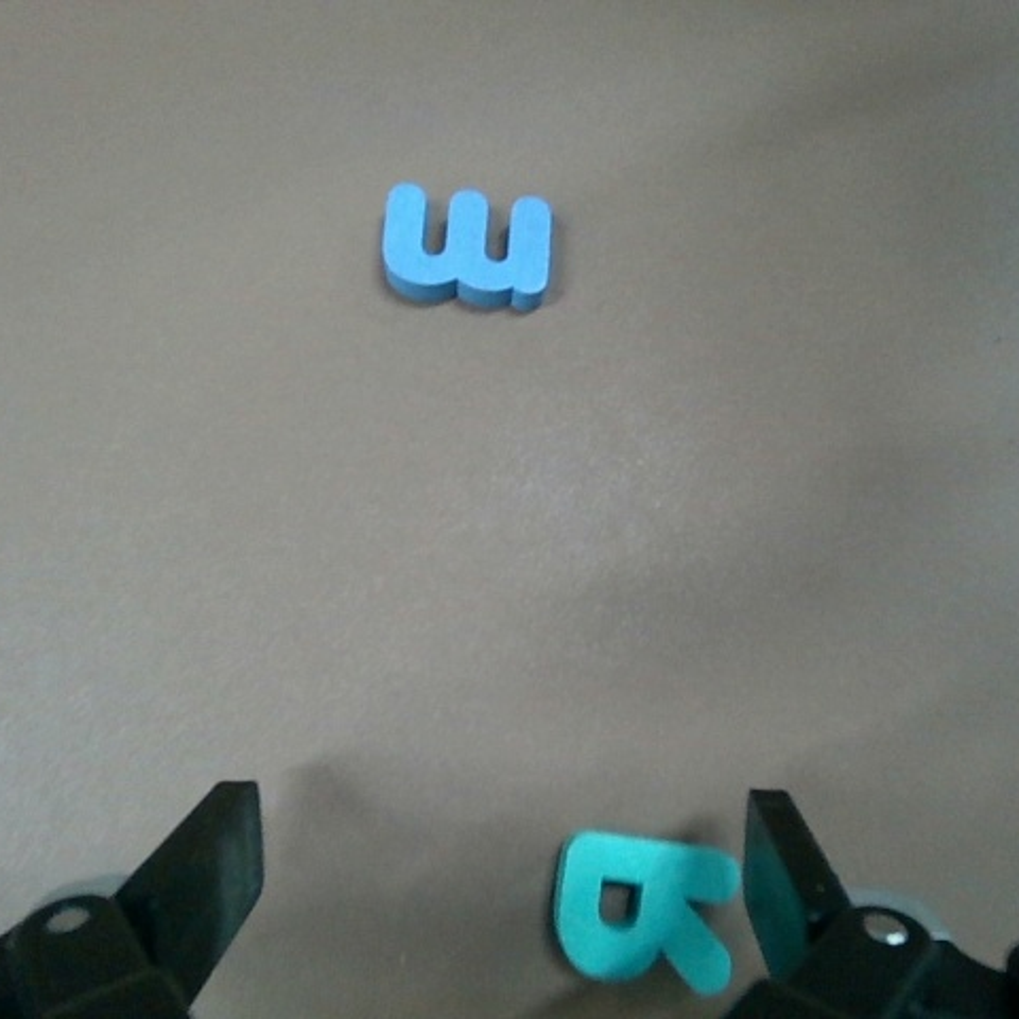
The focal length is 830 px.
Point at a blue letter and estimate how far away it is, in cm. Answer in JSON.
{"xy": [514, 281], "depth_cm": 17.8}
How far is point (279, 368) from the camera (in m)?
0.175
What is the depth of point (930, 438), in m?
0.189
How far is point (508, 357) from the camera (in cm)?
18.2
